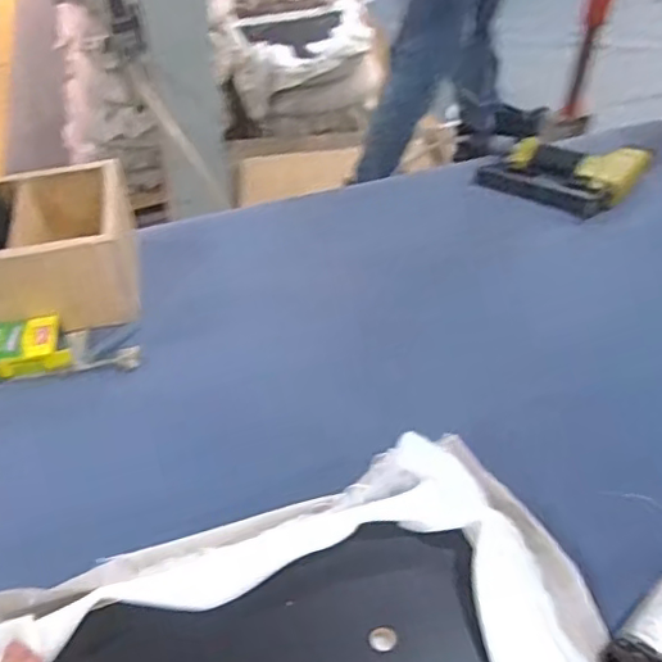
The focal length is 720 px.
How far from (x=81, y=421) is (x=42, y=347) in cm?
13.0

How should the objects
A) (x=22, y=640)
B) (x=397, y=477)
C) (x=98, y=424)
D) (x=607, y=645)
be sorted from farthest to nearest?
1. (x=98, y=424)
2. (x=397, y=477)
3. (x=607, y=645)
4. (x=22, y=640)

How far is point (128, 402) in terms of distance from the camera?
1005 mm

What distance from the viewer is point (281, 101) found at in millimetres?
2406

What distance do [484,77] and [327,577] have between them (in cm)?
161.8

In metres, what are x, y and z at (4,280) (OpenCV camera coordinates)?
(-0.418, -0.062, 0.893)

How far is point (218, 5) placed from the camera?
2.340 meters

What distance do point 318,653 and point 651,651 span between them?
27.1 centimetres

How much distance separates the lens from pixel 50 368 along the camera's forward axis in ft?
2.908

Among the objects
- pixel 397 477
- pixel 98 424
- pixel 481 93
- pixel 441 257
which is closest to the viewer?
pixel 397 477

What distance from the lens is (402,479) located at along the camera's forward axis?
703mm

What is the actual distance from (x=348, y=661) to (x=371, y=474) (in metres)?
0.198

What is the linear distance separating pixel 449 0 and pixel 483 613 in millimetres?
1309

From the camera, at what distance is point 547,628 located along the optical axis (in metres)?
0.597

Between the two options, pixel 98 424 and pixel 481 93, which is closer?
pixel 98 424

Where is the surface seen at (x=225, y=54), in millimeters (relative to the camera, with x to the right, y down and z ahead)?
(-344, -801, 2377)

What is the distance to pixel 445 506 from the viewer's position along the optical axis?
671 mm

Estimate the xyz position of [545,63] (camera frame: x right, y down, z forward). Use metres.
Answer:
(0.473, -0.585, 1.967)

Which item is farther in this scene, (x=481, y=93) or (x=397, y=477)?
(x=481, y=93)

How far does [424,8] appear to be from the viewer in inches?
63.65

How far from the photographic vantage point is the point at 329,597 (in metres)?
0.612

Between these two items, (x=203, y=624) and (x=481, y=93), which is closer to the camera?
(x=203, y=624)

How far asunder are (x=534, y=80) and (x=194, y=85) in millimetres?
895
